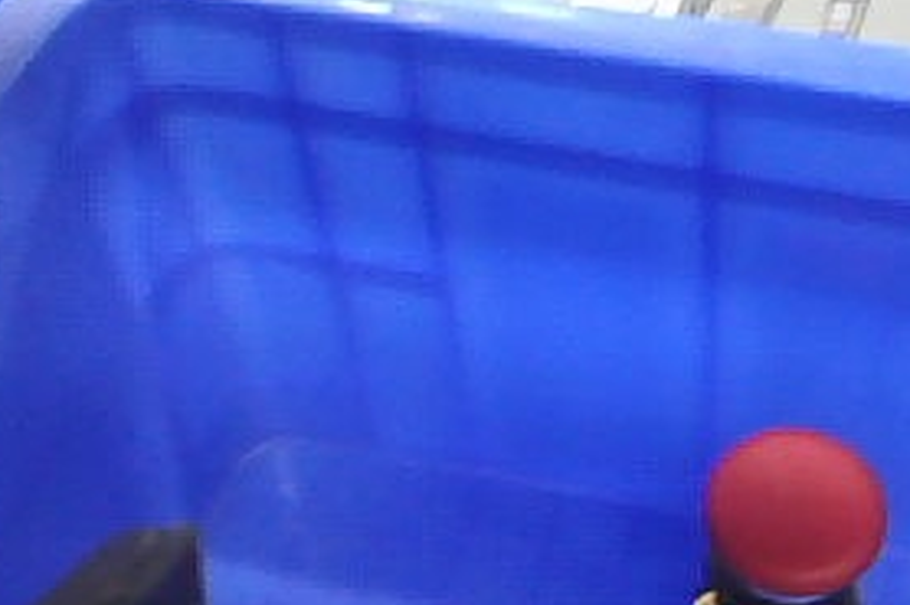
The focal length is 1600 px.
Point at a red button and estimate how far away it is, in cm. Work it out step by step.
Pixel: (797, 508)
Opposite edges: (708, 511), (885, 511)
Apparent size = 885 - 708 = 177 px
Physical size ~ 3.6 cm
Depth = focal length * physical size / apparent size = 1600 * 3.6 / 177 = 32.5 cm
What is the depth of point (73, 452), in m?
0.354
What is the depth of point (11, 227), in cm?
31.7
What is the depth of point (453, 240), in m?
0.362
